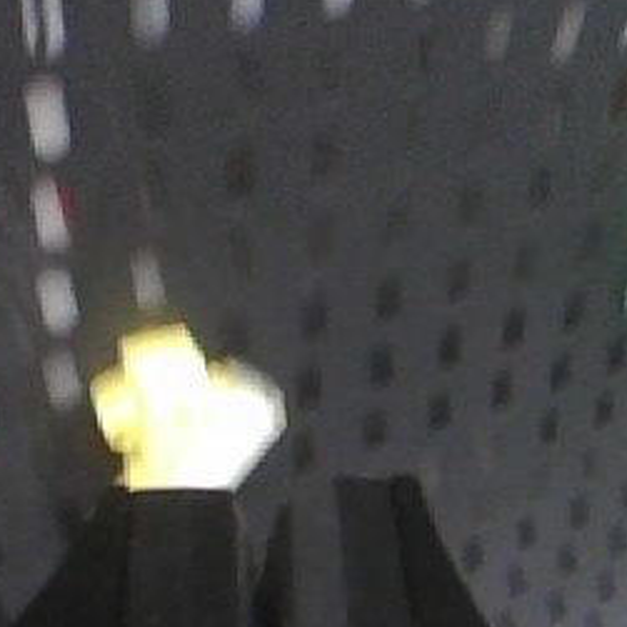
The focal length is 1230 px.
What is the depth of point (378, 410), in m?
0.243
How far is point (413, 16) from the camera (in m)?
0.201
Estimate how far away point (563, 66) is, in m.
0.221
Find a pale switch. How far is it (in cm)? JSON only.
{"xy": [183, 418], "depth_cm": 20.4}
